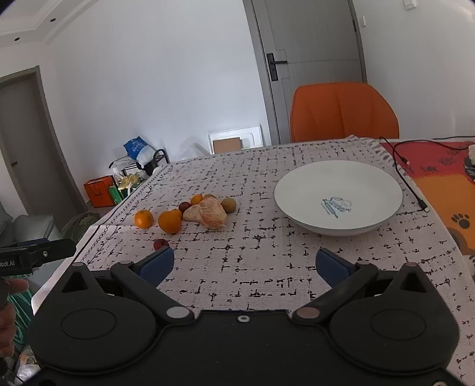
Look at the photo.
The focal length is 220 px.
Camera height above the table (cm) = 21
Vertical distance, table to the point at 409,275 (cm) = 14
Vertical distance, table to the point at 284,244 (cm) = 0
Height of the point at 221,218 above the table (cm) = 2
